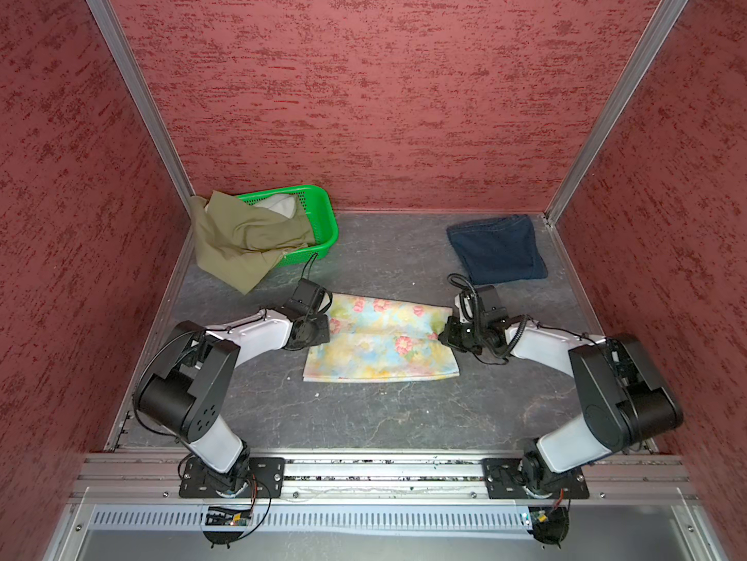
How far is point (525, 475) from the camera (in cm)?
73.1
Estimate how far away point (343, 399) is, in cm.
85.8
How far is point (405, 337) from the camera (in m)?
0.94
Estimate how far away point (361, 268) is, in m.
1.10
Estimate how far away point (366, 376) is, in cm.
86.8
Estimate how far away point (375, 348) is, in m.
0.92
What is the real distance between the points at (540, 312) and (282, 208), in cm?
80.5
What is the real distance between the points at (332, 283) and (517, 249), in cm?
55.9
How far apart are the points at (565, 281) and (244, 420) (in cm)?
94.3
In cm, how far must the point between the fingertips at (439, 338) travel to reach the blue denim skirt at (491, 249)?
34.1
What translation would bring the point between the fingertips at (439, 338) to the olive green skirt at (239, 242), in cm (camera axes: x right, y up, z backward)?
-57.3, 24.8, -18.7
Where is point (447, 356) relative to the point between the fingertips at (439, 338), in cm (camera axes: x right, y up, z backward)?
0.5, -2.9, 6.1
